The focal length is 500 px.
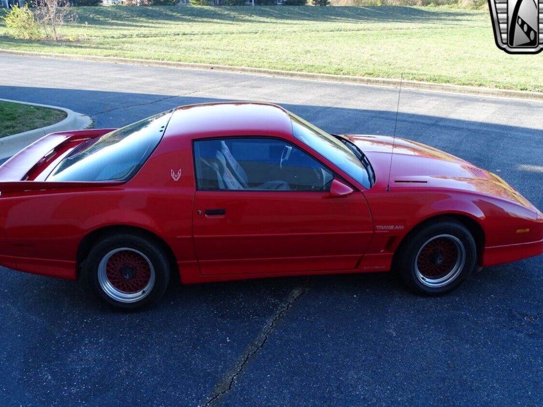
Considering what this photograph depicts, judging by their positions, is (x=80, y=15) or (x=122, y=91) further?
(x=80, y=15)

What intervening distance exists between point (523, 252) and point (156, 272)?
109 inches

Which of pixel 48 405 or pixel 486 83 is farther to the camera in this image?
pixel 486 83

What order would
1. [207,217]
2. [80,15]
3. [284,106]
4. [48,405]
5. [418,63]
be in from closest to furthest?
[48,405] < [207,217] < [284,106] < [418,63] < [80,15]

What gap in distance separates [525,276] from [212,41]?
24.2 metres

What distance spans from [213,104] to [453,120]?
6.73 meters

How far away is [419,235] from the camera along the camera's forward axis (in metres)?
3.63

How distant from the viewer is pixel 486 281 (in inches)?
159

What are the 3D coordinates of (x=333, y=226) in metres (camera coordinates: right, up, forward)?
(0.44, -0.16, 3.55)

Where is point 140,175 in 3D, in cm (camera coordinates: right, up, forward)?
(-92, 19, 346)

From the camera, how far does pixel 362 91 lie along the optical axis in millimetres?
12775

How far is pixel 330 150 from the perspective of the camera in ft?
12.7

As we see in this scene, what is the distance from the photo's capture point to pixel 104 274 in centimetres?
355

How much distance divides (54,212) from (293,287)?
186cm

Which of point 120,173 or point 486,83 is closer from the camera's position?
point 120,173

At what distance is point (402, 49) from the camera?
23.2 meters

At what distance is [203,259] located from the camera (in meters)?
3.58

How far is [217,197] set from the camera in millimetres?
3444

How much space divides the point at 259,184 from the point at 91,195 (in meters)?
1.16

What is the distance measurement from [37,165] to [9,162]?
289mm

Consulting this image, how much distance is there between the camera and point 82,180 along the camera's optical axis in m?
3.52

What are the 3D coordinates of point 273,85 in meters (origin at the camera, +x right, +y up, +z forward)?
(0.06, 3.18, 13.33)

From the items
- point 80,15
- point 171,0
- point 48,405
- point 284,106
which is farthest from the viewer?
point 171,0
